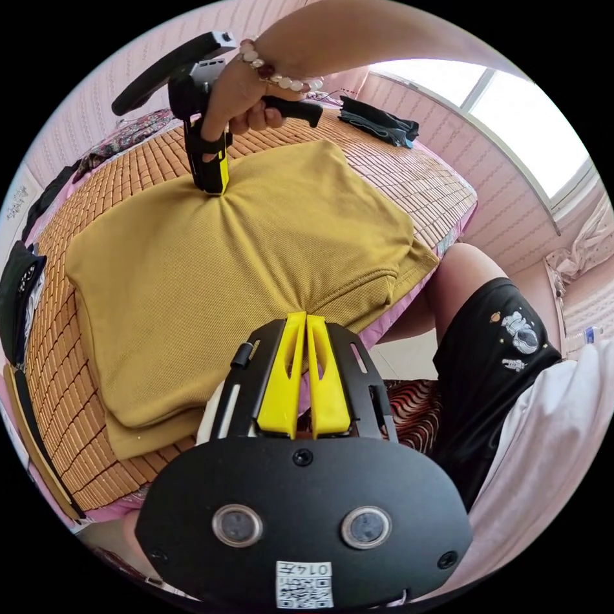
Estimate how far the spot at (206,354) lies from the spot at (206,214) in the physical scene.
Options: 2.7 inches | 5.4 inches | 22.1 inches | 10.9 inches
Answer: 5.4 inches
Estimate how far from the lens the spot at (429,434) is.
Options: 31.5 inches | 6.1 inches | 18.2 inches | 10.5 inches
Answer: 6.1 inches
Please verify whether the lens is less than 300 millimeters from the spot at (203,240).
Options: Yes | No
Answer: Yes
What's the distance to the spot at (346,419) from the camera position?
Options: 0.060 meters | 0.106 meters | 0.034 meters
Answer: 0.060 meters
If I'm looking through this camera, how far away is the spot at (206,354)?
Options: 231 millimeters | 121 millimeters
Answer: 121 millimeters
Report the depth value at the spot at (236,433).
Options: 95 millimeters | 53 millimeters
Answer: 53 millimeters
